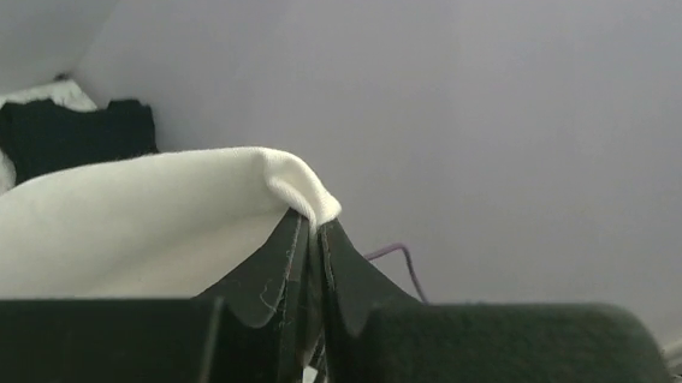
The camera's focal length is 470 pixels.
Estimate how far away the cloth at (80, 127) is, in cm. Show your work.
Real size: about 25.1 cm
Endpoints: (0, 146), (151, 111)
Size in the image = sqrt((151 - 0)^2 + (146 - 111)^2) = 155 px
Distance = focal length * real size / size in the image = 470 * 25.1 / 155 = 76.1 cm
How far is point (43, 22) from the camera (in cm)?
72.1
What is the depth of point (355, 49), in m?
0.732
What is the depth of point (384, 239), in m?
0.812
